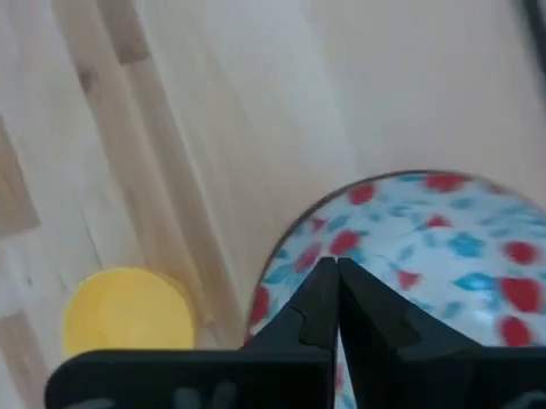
foreground pick, pixel [34, 361] vs pixel [284, 192] - Pixel [284, 192]
pixel [230, 47] depth (from camera) - 20.6 centimeters
more distant: pixel [346, 293] or pixel [322, 170] - Pixel [322, 170]
distance pixel [34, 361] to pixel [284, 192] - 35.5 centimeters
pixel [322, 170] / pixel [26, 63] distance - 34.1 centimeters
